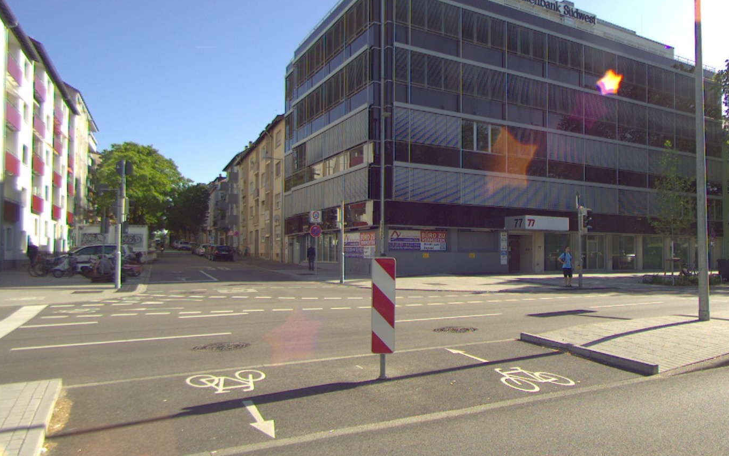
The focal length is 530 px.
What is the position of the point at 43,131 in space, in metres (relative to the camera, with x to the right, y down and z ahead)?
(-25.21, -7.26, 45.13)

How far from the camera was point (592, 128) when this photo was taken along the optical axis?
37.2m

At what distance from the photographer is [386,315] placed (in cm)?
577

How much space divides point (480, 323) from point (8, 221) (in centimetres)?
3580

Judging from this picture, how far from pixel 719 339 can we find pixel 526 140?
3121 cm

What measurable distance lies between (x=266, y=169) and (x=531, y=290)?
40.2m

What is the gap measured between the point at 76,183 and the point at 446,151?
4846 cm

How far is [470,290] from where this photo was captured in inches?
700

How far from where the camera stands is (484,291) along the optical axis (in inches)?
687

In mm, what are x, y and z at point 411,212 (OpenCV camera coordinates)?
(2784, -863, 30362)

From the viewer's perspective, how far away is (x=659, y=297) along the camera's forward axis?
13.7 metres

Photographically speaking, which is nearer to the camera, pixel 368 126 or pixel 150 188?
pixel 368 126

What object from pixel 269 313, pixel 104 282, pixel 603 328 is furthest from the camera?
pixel 104 282

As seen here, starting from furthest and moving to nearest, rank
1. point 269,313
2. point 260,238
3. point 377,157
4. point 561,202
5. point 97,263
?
point 260,238 → point 561,202 → point 377,157 → point 97,263 → point 269,313

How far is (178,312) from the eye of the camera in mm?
12019

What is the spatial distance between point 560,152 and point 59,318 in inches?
1256

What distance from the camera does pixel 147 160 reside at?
259 ft

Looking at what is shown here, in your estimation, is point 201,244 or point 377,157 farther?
point 201,244

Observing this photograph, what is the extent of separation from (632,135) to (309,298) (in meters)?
34.1

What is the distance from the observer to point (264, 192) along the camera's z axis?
53.8m

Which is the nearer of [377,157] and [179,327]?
[179,327]

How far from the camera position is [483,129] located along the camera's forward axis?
114ft

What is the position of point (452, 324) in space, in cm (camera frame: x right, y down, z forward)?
(157, 164, 921)
